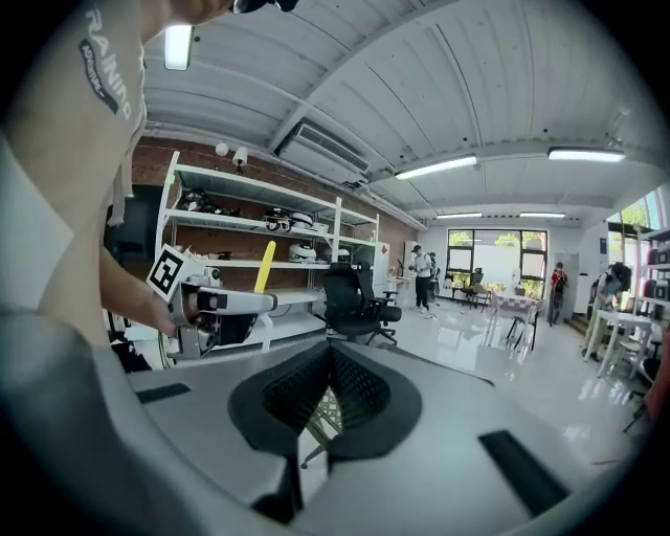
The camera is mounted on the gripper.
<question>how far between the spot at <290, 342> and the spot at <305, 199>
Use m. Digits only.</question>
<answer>1.841</answer>
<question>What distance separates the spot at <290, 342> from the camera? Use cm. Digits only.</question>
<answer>188.1</answer>
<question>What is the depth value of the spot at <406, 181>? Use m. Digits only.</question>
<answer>2.988</answer>
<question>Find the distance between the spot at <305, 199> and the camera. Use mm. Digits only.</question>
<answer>1872</answer>
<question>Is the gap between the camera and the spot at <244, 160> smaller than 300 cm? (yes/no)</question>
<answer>yes</answer>
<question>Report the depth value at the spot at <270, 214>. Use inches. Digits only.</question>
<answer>68.0</answer>
